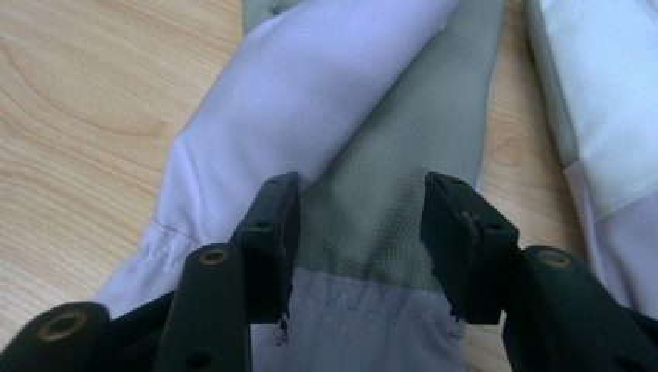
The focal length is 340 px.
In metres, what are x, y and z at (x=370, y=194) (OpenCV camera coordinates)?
(0.013, 0.003, 0.102)

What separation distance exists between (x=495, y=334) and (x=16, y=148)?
19.8 centimetres

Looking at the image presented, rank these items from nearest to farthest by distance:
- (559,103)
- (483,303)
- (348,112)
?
(483,303) < (348,112) < (559,103)

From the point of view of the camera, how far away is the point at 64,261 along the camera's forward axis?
4.80 inches

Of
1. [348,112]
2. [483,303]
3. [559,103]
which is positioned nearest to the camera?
[483,303]

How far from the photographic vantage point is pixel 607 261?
0.338 ft

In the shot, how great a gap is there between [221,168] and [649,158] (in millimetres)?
125

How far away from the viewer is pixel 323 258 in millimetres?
97

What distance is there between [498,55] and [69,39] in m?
0.20

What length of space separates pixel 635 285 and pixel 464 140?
6.3 centimetres

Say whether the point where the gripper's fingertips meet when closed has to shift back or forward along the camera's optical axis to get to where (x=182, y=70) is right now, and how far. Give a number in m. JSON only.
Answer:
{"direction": "forward", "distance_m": 0.039}

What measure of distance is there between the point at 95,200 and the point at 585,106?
18.1 centimetres

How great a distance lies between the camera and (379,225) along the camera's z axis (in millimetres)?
101

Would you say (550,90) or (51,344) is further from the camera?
(550,90)

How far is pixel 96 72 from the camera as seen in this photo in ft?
0.49

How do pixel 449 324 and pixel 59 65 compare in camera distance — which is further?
pixel 59 65

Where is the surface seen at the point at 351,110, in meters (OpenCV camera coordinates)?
(0.006, -0.020, 0.092)

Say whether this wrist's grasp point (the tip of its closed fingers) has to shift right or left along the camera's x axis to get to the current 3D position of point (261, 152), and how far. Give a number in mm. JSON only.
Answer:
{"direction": "left", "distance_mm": 27}

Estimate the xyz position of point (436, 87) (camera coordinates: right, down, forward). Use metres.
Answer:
(0.035, -0.032, 0.109)

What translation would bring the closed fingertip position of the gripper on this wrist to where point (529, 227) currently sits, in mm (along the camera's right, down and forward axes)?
(67, 9, 14)

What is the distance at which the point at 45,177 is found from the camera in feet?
0.44

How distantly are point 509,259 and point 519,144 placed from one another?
3.45 inches

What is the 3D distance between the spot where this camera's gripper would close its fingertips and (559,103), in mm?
85

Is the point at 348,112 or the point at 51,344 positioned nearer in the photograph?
the point at 51,344

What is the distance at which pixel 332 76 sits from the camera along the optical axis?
0.09 meters

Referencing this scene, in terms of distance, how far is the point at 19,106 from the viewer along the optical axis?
0.473 ft

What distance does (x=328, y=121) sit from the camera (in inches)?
3.57
